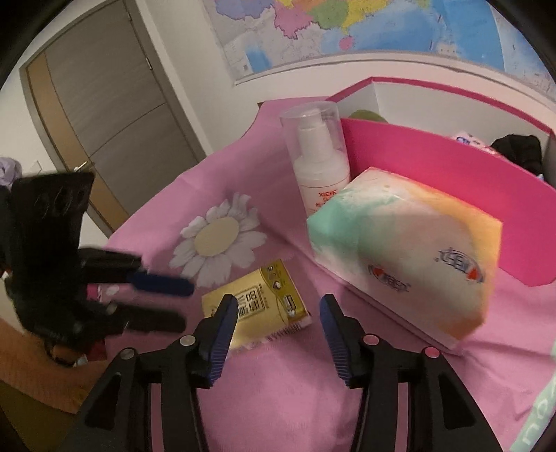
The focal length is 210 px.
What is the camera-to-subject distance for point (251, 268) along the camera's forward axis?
0.200m

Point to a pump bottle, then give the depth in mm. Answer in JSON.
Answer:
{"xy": [318, 156], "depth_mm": 140}

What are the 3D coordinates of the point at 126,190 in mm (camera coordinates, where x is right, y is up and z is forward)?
(-987, 351, 1093)

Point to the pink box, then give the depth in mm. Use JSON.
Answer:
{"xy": [434, 167], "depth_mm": 115}

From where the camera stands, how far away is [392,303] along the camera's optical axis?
11.9 cm

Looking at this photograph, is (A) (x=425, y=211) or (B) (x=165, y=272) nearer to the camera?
(A) (x=425, y=211)

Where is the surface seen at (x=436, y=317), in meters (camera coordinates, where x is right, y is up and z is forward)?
(0.086, -0.040, 0.090)

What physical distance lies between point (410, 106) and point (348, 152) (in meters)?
0.175

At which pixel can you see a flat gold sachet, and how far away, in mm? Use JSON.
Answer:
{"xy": [257, 306], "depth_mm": 142}

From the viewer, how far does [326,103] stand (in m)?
0.127

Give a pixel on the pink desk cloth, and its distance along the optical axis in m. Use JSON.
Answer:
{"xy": [278, 400], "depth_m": 0.115}

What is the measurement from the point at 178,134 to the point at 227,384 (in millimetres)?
1441

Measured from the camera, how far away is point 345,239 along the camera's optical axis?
0.122 m

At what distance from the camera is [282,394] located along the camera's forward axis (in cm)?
11.7

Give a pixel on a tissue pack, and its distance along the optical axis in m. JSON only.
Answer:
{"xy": [407, 257], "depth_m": 0.097}

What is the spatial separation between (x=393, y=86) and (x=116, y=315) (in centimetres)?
38.9

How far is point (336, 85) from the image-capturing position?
336 millimetres

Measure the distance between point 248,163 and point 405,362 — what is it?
36.9 cm

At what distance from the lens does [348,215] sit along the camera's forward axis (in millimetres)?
128

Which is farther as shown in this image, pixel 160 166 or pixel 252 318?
pixel 160 166

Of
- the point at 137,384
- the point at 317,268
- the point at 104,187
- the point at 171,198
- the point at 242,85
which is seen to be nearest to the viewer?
the point at 137,384

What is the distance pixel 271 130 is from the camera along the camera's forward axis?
0.462 meters
